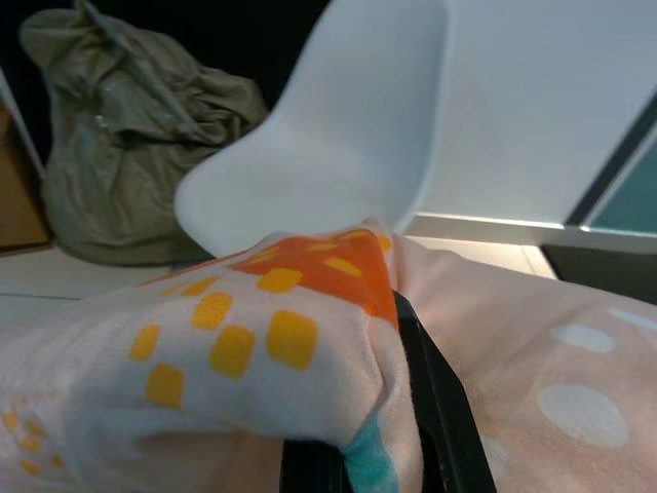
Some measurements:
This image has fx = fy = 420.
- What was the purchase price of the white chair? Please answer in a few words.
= Cannot be determined visually.
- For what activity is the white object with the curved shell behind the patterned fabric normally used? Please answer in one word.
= Sitting
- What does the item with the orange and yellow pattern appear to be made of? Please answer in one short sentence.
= It appears to be made of soft fabric.
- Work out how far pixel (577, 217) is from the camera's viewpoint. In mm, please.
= 1355
